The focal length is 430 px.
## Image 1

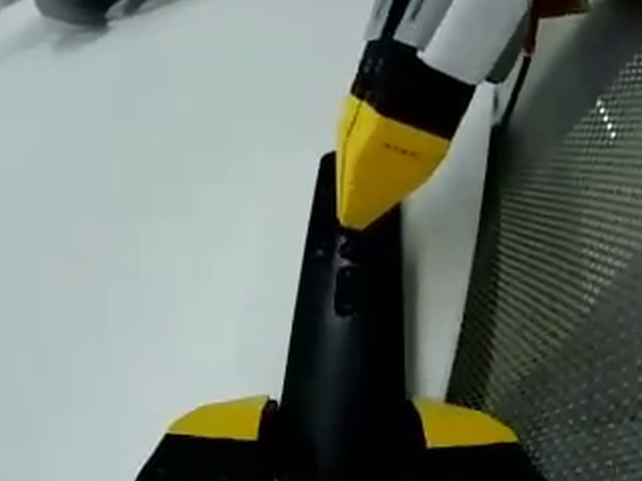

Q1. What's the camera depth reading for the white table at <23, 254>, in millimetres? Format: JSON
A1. {"estimate_mm": 182}

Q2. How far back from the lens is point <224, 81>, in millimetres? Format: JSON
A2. {"estimate_mm": 290}

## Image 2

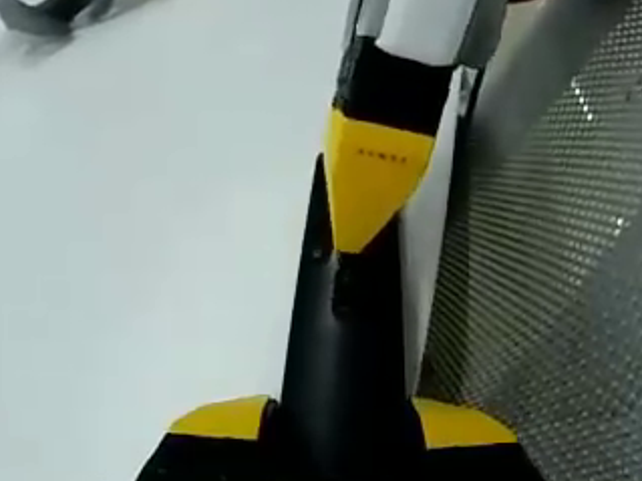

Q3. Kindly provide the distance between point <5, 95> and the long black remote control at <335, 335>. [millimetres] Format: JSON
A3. {"estimate_mm": 409}

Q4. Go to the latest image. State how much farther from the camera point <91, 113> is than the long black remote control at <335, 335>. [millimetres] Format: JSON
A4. {"estimate_mm": 147}

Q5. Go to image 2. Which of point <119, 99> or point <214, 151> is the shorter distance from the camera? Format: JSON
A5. {"estimate": "point <214, 151>"}

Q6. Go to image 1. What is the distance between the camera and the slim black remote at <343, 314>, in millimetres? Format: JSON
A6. {"estimate_mm": 133}

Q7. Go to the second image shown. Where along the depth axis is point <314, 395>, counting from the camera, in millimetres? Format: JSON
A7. {"estimate_mm": 109}

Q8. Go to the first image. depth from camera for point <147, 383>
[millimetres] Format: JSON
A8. {"estimate_mm": 139}

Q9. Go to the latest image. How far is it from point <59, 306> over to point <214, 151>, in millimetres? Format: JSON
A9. {"estimate_mm": 117}

